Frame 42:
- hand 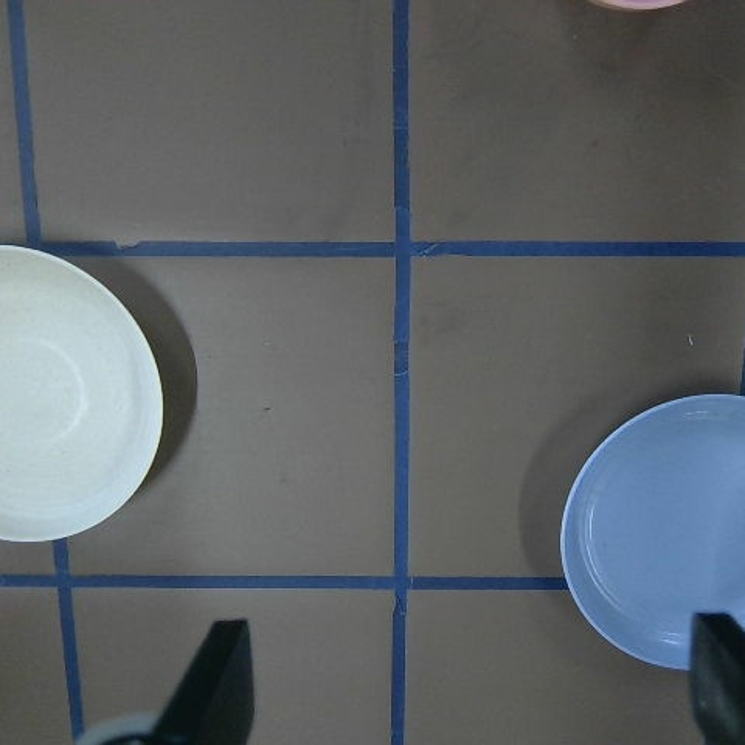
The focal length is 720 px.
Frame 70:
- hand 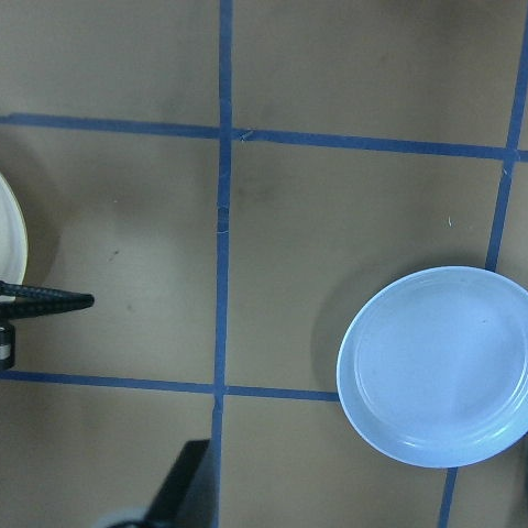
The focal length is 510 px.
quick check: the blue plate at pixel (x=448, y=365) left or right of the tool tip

Right

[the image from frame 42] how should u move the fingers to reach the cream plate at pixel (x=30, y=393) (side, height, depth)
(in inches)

Left: 10.9 inches / up: 0.2 inches / forward: 13.3 inches

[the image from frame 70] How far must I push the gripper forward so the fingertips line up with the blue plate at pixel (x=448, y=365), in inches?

12.3 inches

